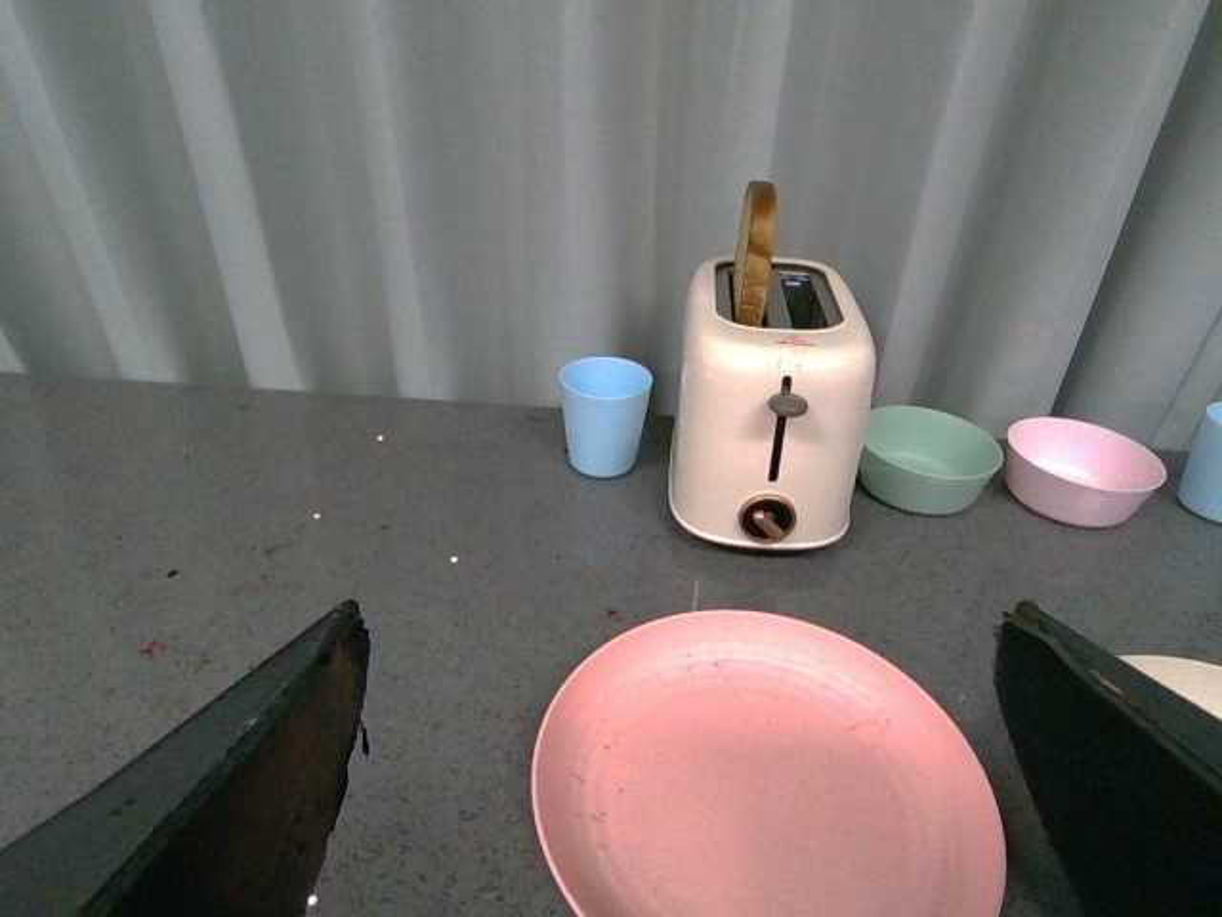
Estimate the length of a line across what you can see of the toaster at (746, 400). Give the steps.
True span ≈ 12.5 cm
Edges: (680, 394), (866, 413)
Span in the image = √((866 - 680)² + (413 - 394)²) = 187 px
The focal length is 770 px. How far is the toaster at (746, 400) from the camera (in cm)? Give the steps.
Distance from the camera = focal length × true span / span in the image = 770 × 12.5 / 187 = 51.5 cm
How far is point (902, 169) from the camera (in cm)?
61.9
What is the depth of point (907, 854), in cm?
36.9
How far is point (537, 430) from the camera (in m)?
0.72
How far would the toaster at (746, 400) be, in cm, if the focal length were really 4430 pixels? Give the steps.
Distance from the camera = focal length × true span / span in the image = 4430 × 12.5 / 187 = 296.1 cm
